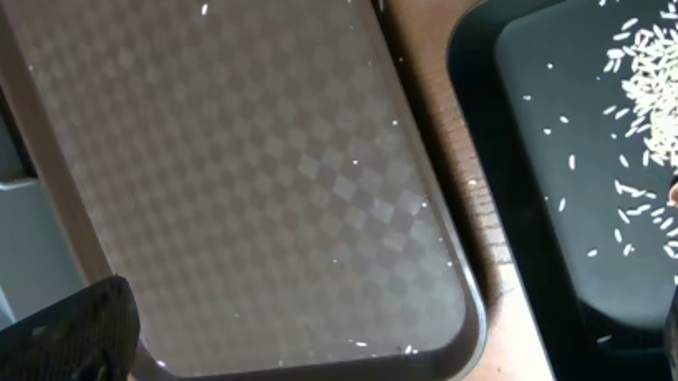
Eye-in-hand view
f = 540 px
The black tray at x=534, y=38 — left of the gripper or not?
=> No
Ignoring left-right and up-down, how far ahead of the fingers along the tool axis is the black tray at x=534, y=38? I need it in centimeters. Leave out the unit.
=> 16
